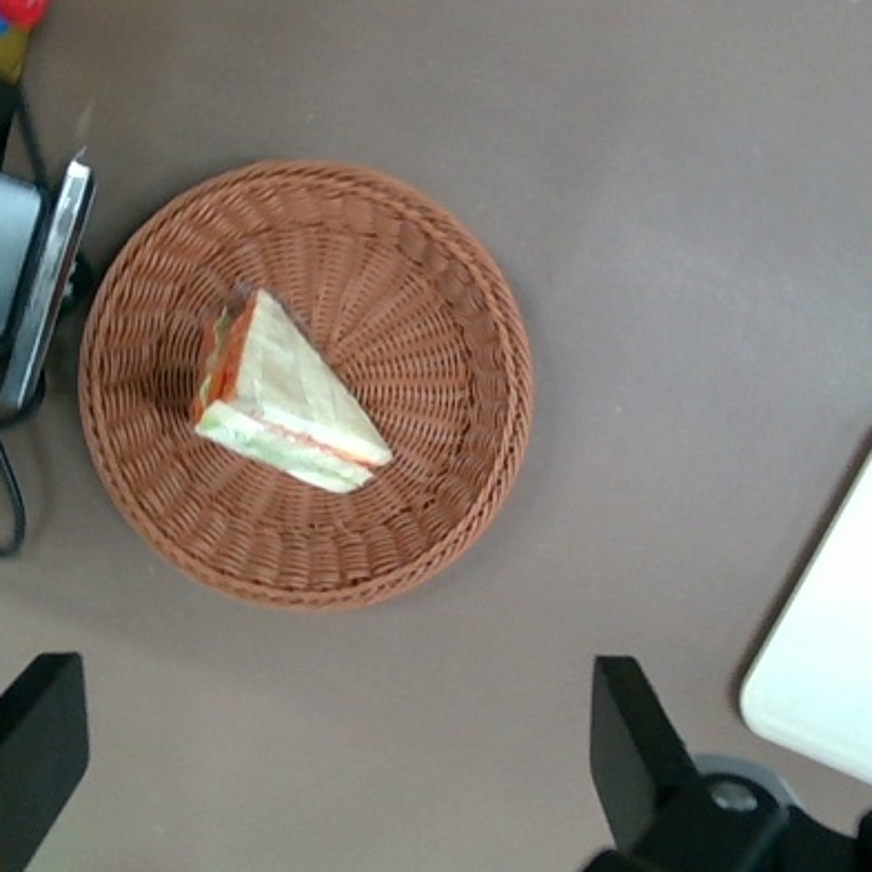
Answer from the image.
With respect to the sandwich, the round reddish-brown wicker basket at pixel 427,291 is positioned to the right in the frame.
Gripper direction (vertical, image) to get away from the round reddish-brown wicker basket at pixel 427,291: down.
